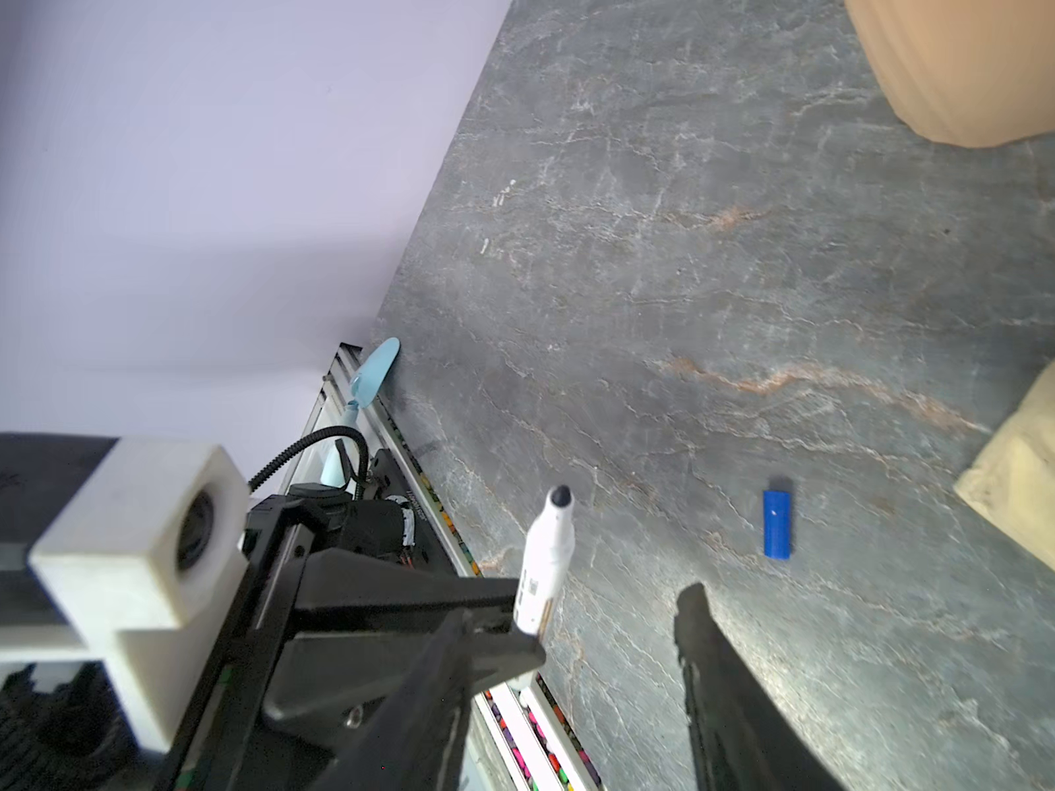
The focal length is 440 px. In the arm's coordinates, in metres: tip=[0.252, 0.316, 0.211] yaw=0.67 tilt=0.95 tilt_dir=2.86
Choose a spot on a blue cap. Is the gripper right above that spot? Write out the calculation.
Blue cap: at (774, 498)
Spot straight below the gripper: (798, 553)
Gap right in the image ≈ -0.007 m
Gap up in the image ≈ 0.027 m
Image right, in the arm's axes = (cos(yaw), sin(yaw)) = (cos(0.67), sin(0.67)) = (0.784, 0.621)
Image up, in the arm's axes = (-sin(yaw), cos(yaw)) = (-0.621, 0.784)
Move = gap right · image right + gap up · image up = -0.007 · (0.784, 0.621) + 0.027 · (-0.621, 0.784) = (-0.022, 0.017) m
Goal = tip + move = (0.252, 0.316) + (-0.022, 0.017) = (0.230, 0.333) m
Distance to move = √((-0.022)² + 0.017²) = 0.028 m
Lined up (within 0.02 m)? 0.028 ≥ 0.02, so no
